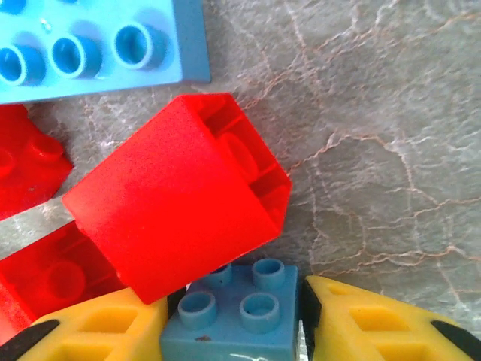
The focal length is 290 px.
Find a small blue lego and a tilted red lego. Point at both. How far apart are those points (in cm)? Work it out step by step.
Small blue lego: pixel (240, 321), depth: about 7.0 cm
Tilted red lego: pixel (180, 226), depth: about 5.9 cm
Offset in the image plane: about 2.8 cm
Depth offset = 7.0 - 5.9 = 1.1 cm
Straight-line distance = sqrt(offset in the image plane^2 + depth offset^2) = sqrt(2.8^2 + 1.1^2) = 3.0 cm
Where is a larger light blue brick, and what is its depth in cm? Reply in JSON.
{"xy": [98, 45], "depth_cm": 6.5}
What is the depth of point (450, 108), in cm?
7.0
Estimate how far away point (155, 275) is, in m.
0.064
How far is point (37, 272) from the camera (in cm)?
8.8
